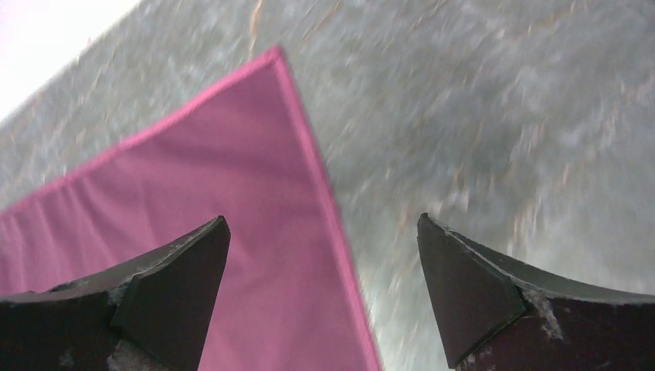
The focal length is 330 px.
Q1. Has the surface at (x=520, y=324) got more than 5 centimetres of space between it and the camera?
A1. yes

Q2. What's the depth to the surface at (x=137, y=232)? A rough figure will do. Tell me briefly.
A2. It's roughly 26 centimetres from the lens.

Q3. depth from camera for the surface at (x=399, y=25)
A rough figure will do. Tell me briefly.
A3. 18 centimetres, roughly.

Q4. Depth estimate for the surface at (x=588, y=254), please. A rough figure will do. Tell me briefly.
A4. I'd say 15 centimetres.

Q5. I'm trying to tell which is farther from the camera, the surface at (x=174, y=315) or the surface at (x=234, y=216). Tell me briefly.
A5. It's the surface at (x=234, y=216).

